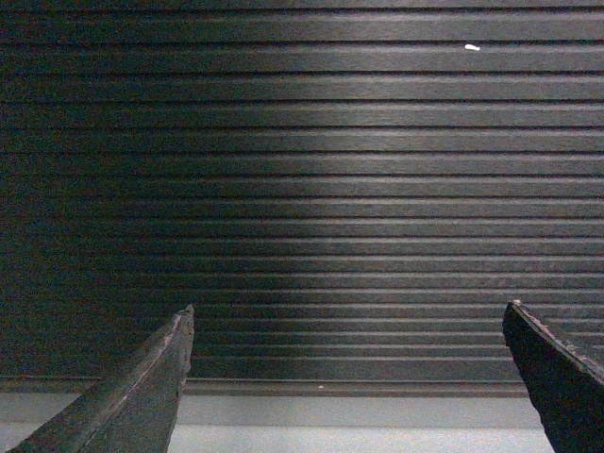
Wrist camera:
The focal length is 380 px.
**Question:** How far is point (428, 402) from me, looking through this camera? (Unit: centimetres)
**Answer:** Depth: 50.8 cm.

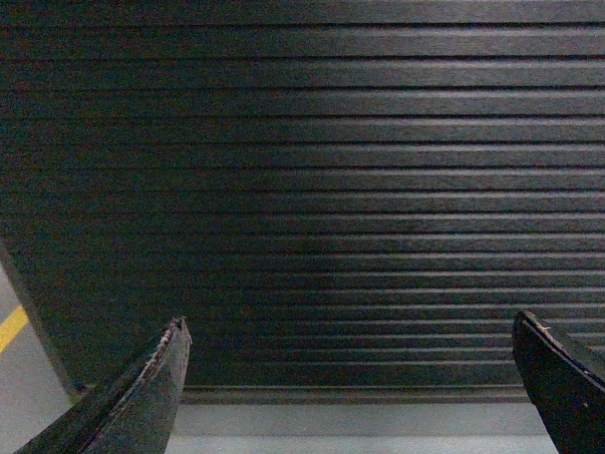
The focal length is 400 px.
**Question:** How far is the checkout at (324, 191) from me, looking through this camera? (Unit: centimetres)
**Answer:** Depth: 38.1 cm.

